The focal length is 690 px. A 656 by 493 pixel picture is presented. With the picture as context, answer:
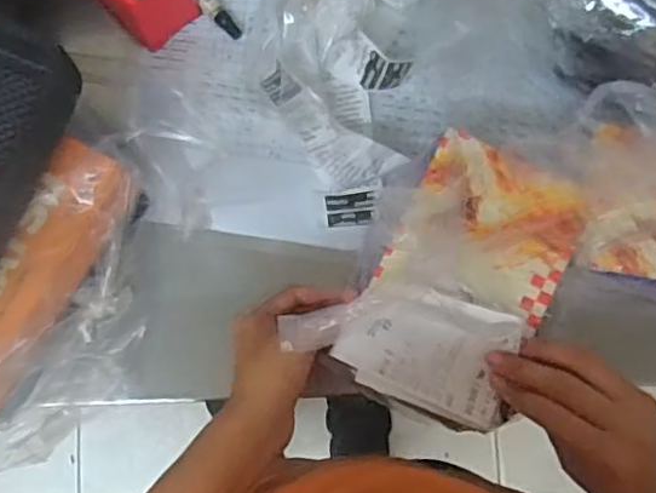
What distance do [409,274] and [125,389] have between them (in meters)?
0.245

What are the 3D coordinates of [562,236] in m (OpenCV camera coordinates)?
(0.149, -0.006, 0.476)

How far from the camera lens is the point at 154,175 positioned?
54.7 cm

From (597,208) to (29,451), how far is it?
461mm

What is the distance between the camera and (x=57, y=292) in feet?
1.598

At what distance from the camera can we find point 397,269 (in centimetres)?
46.1

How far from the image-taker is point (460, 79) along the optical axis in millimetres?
567

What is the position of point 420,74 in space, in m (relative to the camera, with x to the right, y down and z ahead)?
(0.072, -0.141, 0.582)

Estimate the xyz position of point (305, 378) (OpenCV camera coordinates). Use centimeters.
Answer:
(-1.6, 8.4, 44.1)

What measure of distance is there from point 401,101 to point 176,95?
191 mm

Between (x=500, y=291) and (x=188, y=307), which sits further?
(x=188, y=307)

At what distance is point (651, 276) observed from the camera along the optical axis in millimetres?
531

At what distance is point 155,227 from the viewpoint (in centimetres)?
56.4

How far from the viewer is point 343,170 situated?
545 mm

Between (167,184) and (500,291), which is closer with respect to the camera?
(500,291)

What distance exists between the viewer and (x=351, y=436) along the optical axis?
128.8 cm

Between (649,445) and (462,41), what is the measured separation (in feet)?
1.010

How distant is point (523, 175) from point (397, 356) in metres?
0.149

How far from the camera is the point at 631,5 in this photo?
1.677ft

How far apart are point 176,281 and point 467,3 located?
1.063 feet
